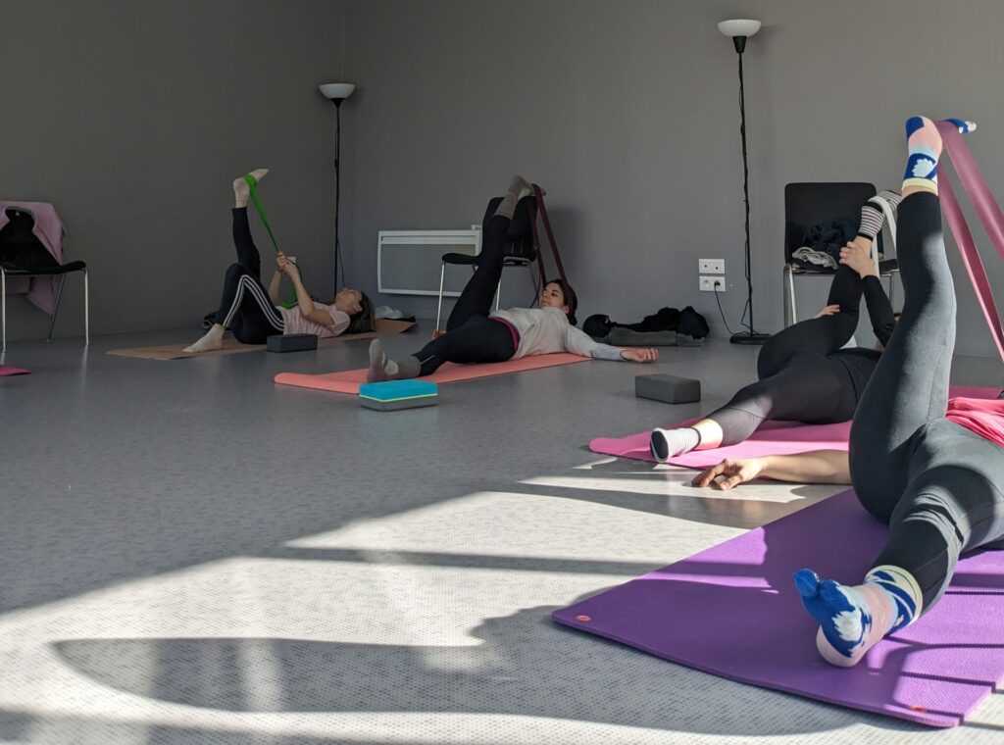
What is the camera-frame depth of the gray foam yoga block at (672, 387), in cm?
425.0
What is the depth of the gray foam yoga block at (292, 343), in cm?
607.0
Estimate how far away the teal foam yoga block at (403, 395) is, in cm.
416.4
